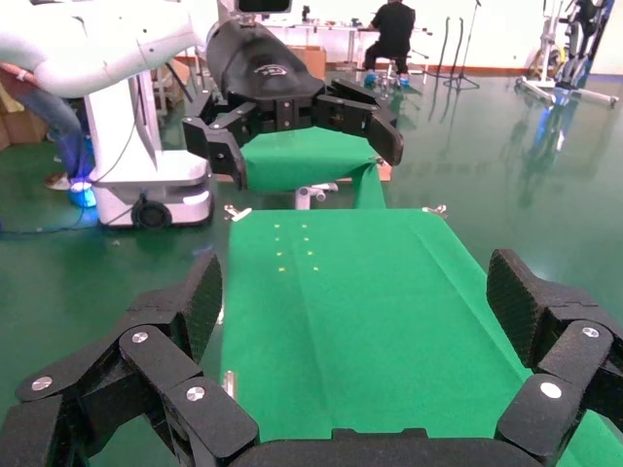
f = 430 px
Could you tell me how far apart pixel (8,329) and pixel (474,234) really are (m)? It comes to 1.981 m.
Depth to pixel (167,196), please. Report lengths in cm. It's about 197.6 cm away.
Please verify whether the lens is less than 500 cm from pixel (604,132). Yes
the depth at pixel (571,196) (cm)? Roughly 243.6 cm.
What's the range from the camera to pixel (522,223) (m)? 2.193 m from the camera.
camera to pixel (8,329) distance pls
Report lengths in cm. About 145.2 cm from the camera.
